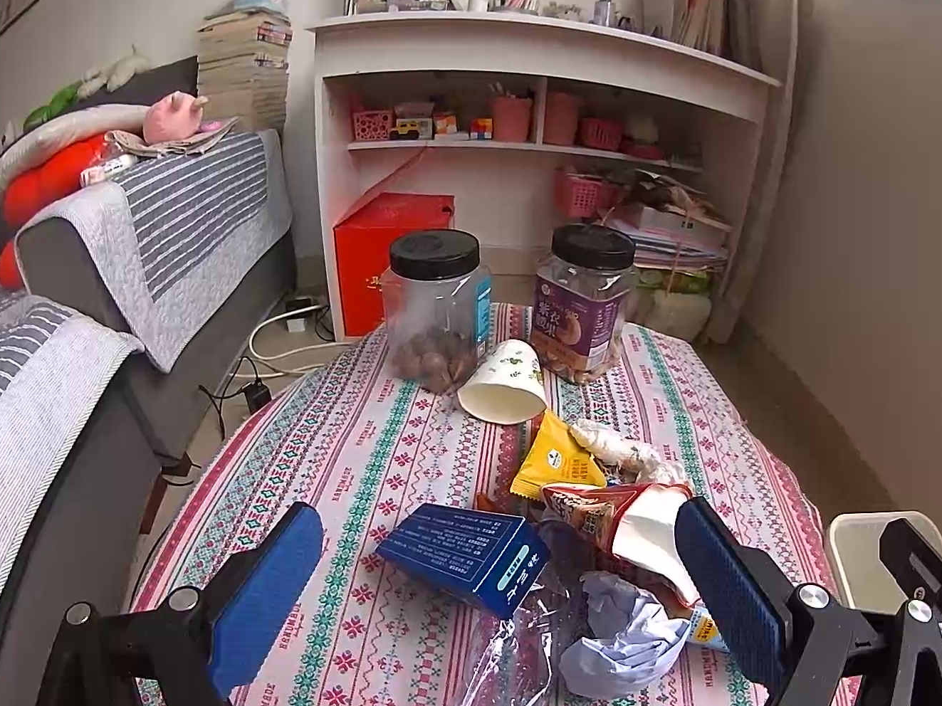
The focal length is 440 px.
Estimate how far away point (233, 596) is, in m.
0.065
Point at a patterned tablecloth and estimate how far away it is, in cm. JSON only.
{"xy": [380, 440], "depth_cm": 42.5}
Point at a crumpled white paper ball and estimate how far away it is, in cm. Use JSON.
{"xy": [621, 638], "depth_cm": 21.1}
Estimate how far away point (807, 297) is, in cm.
84.2
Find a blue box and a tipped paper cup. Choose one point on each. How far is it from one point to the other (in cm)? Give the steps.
Blue box: pixel (468, 554), depth ~ 24.7 cm
Tipped paper cup: pixel (503, 386), depth ~ 42.7 cm
Difference in the image plane ~ 10.2 cm
Depth difference = 42.7 - 24.7 = 18.0 cm
Straight-line distance = sqrt(difference in the image plane**2 + depth difference**2) = sqrt(10.2**2 + 18.0**2) = 20.7 cm
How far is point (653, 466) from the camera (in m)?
0.379
